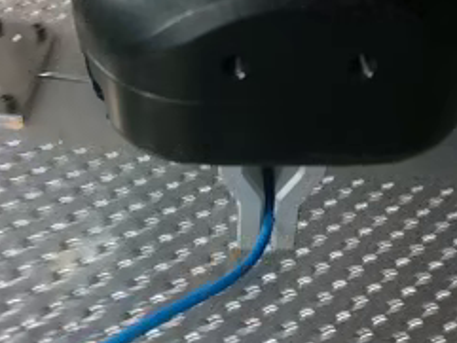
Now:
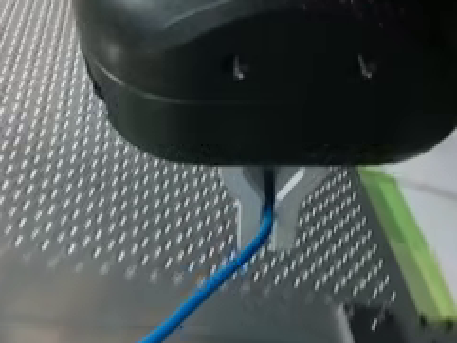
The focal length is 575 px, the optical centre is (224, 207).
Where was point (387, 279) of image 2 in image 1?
out of view
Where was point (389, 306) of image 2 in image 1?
out of view
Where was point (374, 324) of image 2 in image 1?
out of view
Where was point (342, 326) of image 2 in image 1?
out of view
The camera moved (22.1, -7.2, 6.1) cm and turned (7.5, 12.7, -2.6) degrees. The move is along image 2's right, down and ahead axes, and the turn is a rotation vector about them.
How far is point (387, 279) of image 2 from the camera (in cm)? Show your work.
Same point in image 1: out of view, so can't triangulate
Estimated depth ≈ 56.1 cm
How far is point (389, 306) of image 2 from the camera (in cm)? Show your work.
Same point in image 1: out of view, so can't triangulate
Estimated depth ≈ 53.4 cm
